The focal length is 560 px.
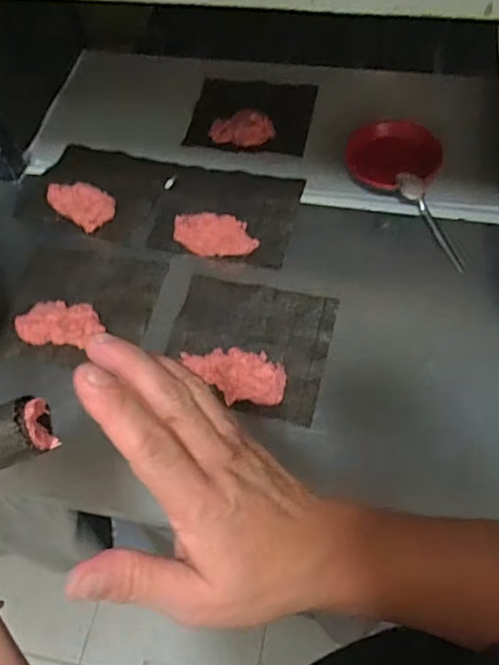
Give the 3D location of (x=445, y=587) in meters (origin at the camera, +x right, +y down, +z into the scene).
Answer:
(0.110, 0.143, 0.313)

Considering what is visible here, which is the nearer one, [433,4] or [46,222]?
[433,4]

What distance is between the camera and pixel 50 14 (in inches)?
34.97

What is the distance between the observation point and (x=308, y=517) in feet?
0.986

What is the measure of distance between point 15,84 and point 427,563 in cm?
88.1

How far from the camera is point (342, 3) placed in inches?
24.74

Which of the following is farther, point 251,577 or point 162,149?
point 162,149

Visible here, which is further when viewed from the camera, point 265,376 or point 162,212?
point 162,212

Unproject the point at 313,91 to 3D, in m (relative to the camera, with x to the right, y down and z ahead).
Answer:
(0.110, -0.414, 0.966)

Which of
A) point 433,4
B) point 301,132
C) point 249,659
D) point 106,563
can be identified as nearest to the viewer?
point 106,563

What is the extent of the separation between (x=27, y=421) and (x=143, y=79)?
91.4 cm

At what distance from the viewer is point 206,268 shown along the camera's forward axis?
0.765 m

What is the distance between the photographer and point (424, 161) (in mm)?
795

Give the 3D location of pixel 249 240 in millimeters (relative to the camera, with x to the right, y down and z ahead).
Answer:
(1, -127, 774)

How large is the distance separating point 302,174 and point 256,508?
2.165 feet

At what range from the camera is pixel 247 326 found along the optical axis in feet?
2.378

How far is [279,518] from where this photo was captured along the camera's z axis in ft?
0.950

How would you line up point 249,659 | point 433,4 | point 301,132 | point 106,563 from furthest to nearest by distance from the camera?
point 249,659
point 301,132
point 433,4
point 106,563

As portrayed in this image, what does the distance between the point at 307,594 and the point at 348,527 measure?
0.042m

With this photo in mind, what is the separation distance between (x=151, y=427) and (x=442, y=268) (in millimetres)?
590

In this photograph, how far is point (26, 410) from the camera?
0.264m

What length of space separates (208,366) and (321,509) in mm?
386

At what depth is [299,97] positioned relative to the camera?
0.931m
